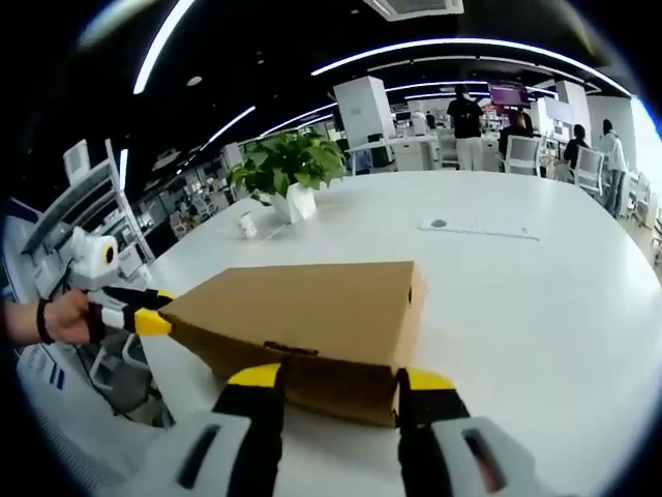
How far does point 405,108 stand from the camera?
482.7 centimetres

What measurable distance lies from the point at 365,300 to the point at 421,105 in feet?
22.284

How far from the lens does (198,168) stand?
192.41 inches

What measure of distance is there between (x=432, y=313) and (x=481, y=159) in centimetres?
271.2

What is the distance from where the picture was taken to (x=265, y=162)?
55.6 cm

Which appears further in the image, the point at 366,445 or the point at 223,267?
the point at 223,267

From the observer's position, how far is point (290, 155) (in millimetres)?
573

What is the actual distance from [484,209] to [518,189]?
266 millimetres

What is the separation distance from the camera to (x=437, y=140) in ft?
7.939

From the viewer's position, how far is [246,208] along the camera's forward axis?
1256mm

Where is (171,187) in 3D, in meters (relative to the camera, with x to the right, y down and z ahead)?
(-4.696, -2.178, 4.429)

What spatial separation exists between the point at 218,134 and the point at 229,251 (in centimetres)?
593.6

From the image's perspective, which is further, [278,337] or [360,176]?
[360,176]

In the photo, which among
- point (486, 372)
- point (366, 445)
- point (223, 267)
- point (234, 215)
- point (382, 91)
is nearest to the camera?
point (366, 445)

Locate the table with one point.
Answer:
(539, 300)

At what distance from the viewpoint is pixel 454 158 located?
2411mm

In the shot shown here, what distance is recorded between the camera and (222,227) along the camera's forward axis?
3.419 feet

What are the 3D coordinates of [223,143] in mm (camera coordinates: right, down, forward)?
(-3505, -3703, 5136)
